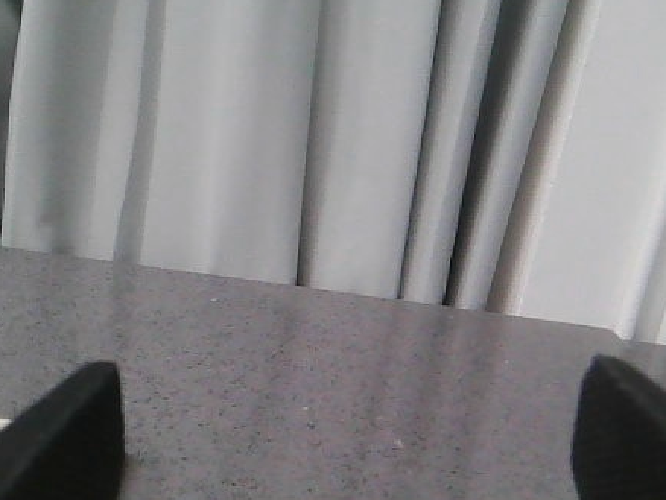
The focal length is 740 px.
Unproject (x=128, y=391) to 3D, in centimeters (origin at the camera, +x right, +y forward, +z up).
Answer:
(-14.3, 53.8, -9.9)

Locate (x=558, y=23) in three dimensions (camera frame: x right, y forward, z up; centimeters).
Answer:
(22.4, 72.2, 22.5)

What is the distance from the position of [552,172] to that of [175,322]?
408mm

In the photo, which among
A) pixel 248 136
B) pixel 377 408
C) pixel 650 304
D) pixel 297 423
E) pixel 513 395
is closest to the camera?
pixel 297 423

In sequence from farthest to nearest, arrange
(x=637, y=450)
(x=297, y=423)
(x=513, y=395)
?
(x=513, y=395) → (x=297, y=423) → (x=637, y=450)

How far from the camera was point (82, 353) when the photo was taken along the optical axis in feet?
1.903

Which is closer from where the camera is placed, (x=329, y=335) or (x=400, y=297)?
(x=329, y=335)

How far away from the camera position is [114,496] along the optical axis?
11.2cm

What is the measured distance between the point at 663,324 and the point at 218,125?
20.58 inches

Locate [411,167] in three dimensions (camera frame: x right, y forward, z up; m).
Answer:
(0.080, 0.751, 0.084)

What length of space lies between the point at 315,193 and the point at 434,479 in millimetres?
361

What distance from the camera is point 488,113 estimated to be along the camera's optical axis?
764 millimetres

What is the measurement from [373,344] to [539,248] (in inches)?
9.10

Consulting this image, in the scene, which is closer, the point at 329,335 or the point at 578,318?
the point at 329,335

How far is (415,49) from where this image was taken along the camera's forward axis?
0.707 m

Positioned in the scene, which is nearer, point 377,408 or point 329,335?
point 377,408

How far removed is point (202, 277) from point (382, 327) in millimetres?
191

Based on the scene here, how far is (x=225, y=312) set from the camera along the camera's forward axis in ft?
2.278

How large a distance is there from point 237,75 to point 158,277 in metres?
0.213

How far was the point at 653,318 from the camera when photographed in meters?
0.812

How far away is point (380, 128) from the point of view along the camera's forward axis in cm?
74.3

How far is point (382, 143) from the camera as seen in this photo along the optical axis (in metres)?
0.747

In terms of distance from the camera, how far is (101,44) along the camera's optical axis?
0.725 metres
